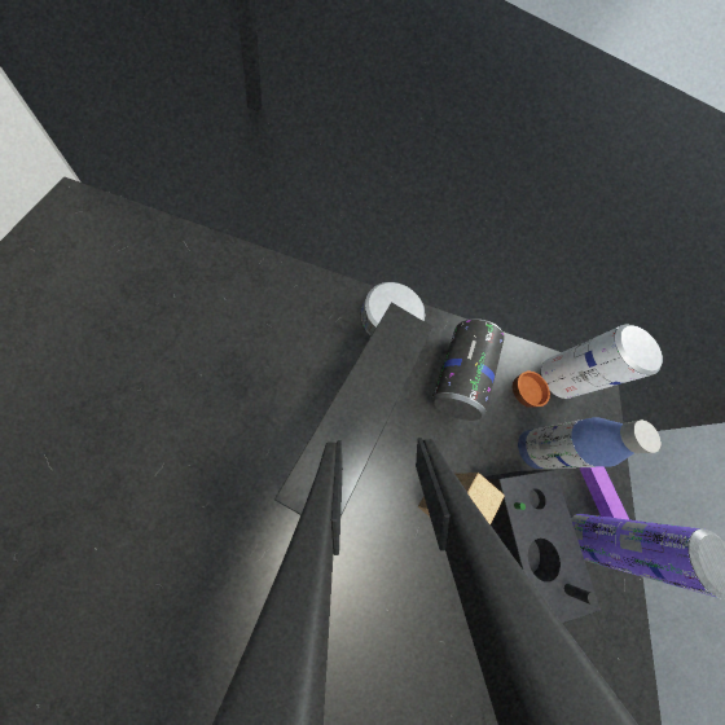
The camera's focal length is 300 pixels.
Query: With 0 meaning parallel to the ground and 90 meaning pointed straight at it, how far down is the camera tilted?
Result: 65 degrees.
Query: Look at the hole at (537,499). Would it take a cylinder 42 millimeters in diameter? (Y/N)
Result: N.
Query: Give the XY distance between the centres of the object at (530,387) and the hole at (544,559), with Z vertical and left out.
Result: 212 millimeters.
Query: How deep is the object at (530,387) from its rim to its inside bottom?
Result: 11 millimeters.
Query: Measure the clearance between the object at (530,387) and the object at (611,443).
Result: 31 millimeters.
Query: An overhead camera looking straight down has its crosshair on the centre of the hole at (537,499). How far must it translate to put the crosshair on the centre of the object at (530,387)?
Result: 157 millimeters.
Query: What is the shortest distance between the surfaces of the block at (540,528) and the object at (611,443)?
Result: 13 millimeters.
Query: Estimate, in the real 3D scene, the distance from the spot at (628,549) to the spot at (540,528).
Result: 87 millimeters.
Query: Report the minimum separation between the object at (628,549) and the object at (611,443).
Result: 64 millimeters.
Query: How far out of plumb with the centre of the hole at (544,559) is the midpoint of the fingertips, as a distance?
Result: 243 millimeters.
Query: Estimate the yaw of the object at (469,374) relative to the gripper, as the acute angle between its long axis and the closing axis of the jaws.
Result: 65 degrees.
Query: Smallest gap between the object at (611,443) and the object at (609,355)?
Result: 68 millimeters.
